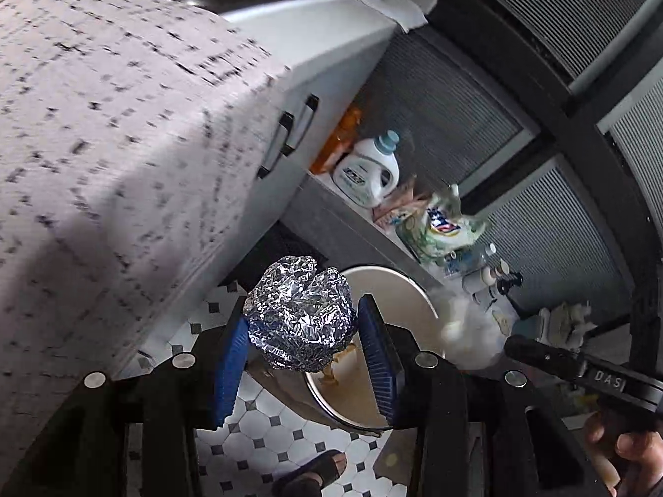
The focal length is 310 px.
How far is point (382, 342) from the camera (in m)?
0.088
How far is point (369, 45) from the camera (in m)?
0.359
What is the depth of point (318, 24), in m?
0.280
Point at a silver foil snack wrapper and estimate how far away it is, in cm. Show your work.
Location: (299, 312)
Edge pixels: (261, 350), (342, 274)
Size in pixels = sqrt((342 - 261)**2 + (350 - 274)**2) = 111 px
True size ~ 4.5 cm
Depth = focal length * true size / size in pixels = 310 * 4.5 / 111 = 12.6 cm
